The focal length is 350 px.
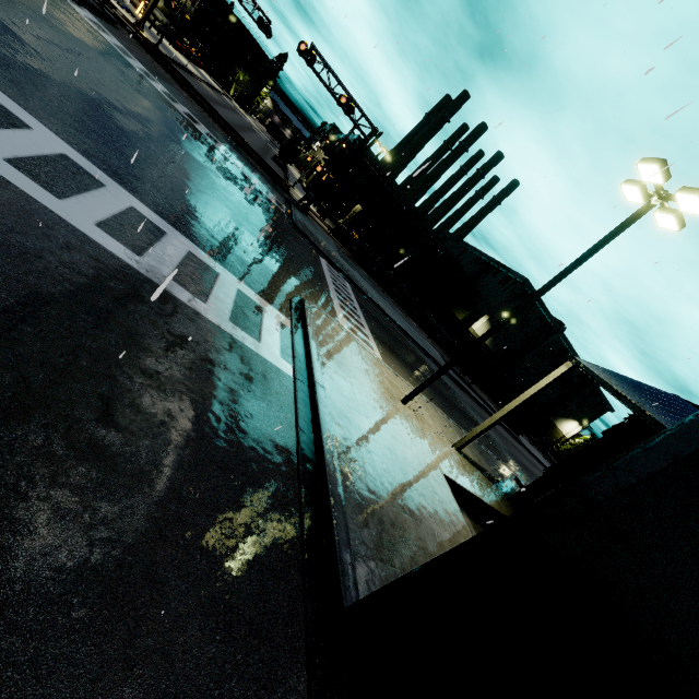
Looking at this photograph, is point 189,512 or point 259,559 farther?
point 259,559

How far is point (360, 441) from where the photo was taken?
7691 mm

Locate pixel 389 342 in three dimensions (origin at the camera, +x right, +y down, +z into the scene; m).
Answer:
(2.33, -0.42, 20.47)

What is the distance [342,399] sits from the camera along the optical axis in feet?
28.0

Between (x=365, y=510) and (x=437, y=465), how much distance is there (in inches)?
209

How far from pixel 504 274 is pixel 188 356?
61574 mm

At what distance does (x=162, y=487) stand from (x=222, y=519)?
78 centimetres

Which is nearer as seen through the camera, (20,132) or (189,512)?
(189,512)

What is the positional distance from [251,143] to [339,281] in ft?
99.6

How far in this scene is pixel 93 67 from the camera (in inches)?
503

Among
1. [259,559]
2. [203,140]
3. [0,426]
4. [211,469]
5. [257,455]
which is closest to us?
[0,426]

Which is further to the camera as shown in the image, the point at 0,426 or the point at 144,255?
the point at 144,255

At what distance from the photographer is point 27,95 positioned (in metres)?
7.50

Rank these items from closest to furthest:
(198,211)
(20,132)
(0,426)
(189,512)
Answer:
1. (0,426)
2. (189,512)
3. (20,132)
4. (198,211)

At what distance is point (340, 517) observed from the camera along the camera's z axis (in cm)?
528

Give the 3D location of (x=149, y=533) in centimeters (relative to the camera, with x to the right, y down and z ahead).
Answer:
(-193, 177, 336)

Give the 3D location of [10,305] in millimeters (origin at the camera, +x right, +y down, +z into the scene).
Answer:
(-3766, -491, 3881)

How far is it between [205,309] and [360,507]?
15.7 feet

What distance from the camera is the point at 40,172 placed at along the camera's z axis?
5992mm

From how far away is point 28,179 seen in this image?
5.61 meters

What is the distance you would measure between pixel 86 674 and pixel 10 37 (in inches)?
545

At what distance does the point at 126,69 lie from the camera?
1675cm

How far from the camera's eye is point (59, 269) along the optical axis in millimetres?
4797
